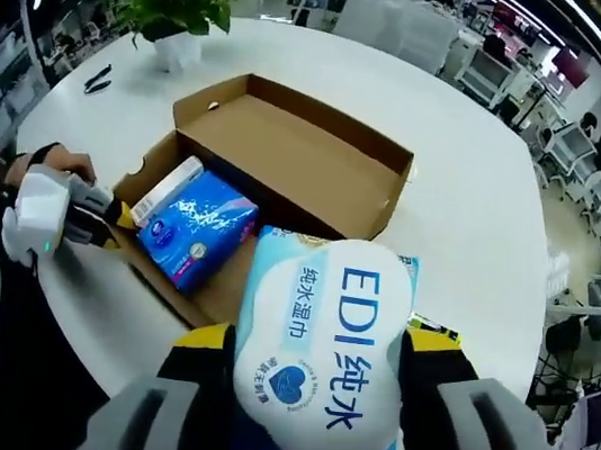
Comparing the spot at pixel <428, 298> and the spot at pixel <125, 219>, the more distant object is the spot at pixel <428, 298>.
Comparing the spot at pixel <127, 198> and the spot at pixel <161, 88>, the more distant object is the spot at pixel <161, 88>.
Comparing the spot at pixel <465, 105> and the spot at pixel <469, 153>, the more distant object is the spot at pixel <465, 105>.
The segment joining the spot at pixel <428, 298> and the spot at pixel <404, 60> has a length of 91.8 cm.
The spot at pixel <404, 60> appears at a camera distance of 72.3 cm.
